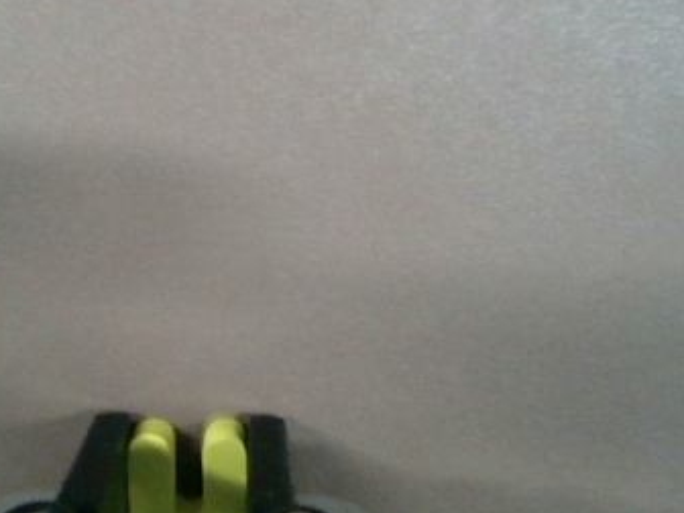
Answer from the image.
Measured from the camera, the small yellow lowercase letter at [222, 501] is 15 cm away.
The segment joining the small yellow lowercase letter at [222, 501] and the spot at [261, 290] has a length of 4 cm.
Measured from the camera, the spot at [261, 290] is 15 cm away.
